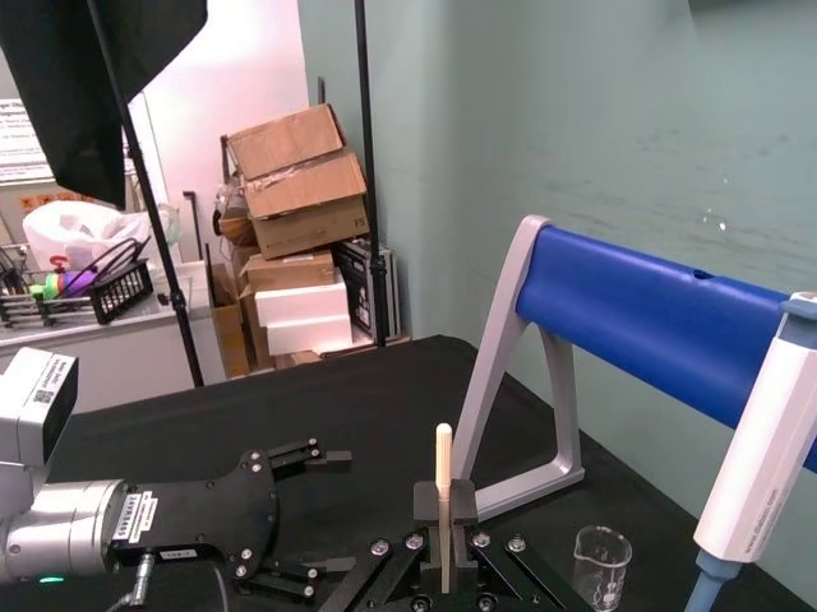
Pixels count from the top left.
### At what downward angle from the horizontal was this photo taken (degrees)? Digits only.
22

